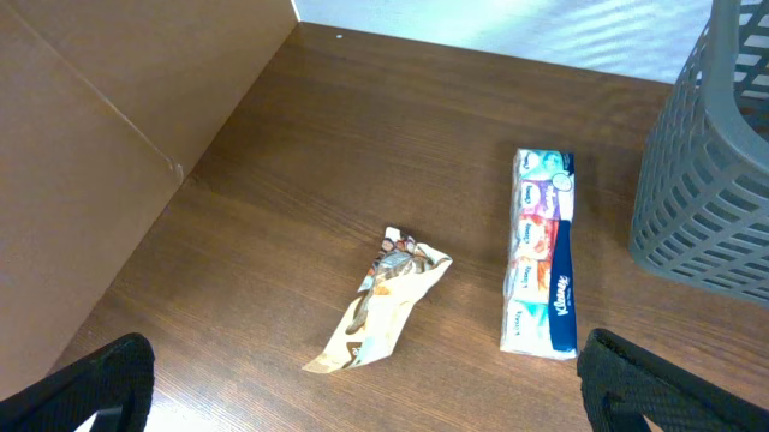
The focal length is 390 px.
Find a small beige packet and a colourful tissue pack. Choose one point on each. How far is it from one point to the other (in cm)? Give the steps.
Small beige packet: at (410, 265), depth ≈ 48.0 cm
Colourful tissue pack: at (541, 318), depth ≈ 43.0 cm
Difference across the image ≈ 15.1 cm
Depth difference = 48.0 − 43.0 = 5.0 cm
Total distance = √(difference across the image² + depth difference²) = √(15.1² + 5.0²) = 15.9 cm
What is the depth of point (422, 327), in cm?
50.1
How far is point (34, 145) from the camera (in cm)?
44.3
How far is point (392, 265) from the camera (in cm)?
49.2
